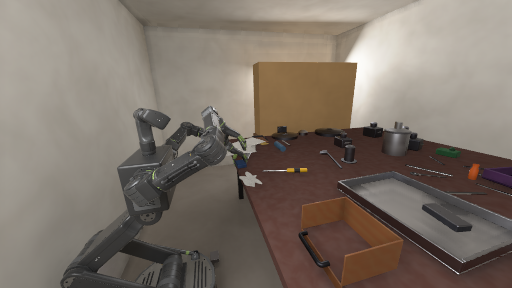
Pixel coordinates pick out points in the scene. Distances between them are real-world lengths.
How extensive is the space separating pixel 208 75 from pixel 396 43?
2698 millimetres

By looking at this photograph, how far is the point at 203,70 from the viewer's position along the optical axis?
3022 millimetres

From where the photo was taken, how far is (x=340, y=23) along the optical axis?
281.1cm

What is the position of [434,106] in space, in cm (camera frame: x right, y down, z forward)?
(199.5, -41.9, 206.8)

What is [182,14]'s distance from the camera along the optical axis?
7.599ft

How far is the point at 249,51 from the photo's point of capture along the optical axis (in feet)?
10.244

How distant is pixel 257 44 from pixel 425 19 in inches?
85.34

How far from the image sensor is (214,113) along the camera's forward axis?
2.881 ft

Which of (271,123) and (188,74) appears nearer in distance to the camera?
(271,123)

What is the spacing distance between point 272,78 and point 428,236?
2.086 meters

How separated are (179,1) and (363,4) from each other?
2.101 meters

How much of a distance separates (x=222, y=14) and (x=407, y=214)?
271.9cm

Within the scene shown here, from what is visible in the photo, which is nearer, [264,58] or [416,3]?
[416,3]

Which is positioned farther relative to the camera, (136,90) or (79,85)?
(136,90)

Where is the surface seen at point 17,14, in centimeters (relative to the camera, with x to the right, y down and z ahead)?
(-107.0, -58.1, 83.0)

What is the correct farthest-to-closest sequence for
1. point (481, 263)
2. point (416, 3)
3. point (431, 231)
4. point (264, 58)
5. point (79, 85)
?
1. point (264, 58)
2. point (416, 3)
3. point (79, 85)
4. point (431, 231)
5. point (481, 263)

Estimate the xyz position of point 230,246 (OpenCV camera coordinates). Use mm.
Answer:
(-234, 939, 1695)

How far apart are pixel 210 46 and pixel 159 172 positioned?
284.5cm

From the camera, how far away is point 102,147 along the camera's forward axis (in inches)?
54.18

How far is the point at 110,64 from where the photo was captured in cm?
161.9

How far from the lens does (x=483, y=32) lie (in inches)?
65.21

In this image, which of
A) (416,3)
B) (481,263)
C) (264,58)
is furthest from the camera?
(264,58)

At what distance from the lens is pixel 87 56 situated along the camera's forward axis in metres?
1.306
